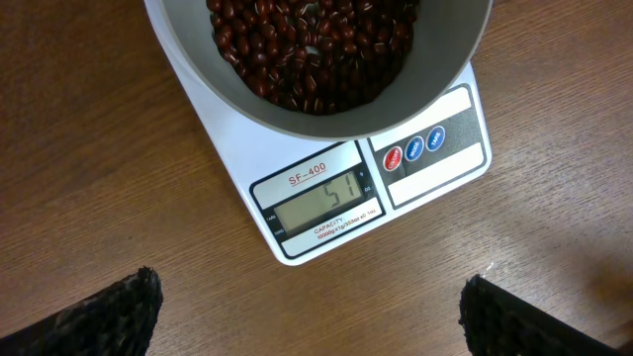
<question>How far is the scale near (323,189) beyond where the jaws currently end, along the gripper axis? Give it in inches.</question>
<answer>approximately 3.9 in</answer>
